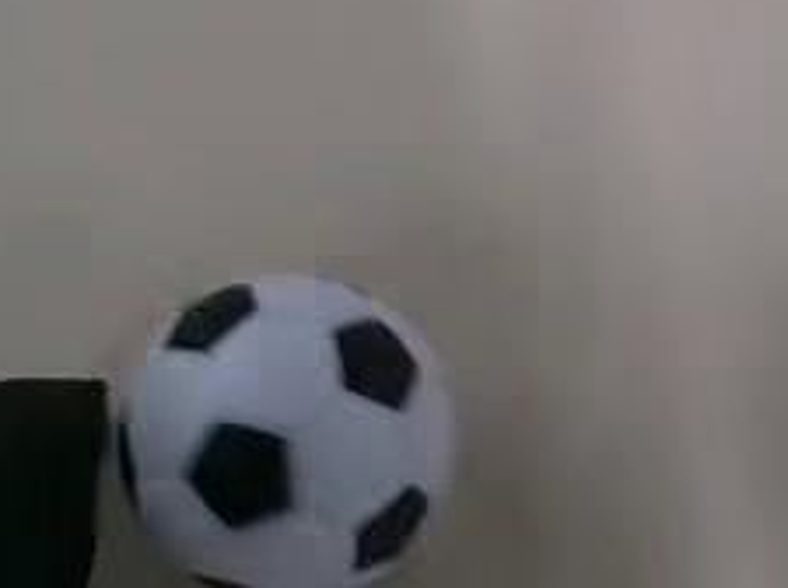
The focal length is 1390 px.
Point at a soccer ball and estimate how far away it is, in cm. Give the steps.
Location: (285, 414)
Edges: (152, 349), (423, 530)
Apparent span = sqrt((423 - 152)**2 + (530 - 349)**2) = 326 px
Actual span ~ 2.2 cm
Depth = focal length * actual span / apparent span = 1390 * 2.2 / 326 = 9.4 cm
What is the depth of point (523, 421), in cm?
11.1
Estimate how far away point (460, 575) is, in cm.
10.6
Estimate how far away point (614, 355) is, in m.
0.114
